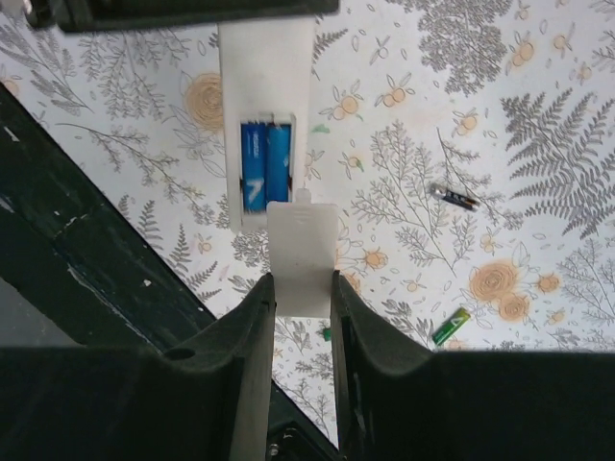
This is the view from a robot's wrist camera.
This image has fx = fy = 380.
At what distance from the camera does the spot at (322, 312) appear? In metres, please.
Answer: 0.163 metres
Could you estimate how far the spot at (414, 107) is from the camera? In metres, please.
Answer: 0.281 metres
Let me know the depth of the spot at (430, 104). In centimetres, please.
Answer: 28.1 centimetres
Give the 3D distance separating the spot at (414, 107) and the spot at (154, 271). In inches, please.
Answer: 9.9 inches
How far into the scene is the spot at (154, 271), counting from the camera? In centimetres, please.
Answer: 32.7 centimetres
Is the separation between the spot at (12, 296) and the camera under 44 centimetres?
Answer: yes
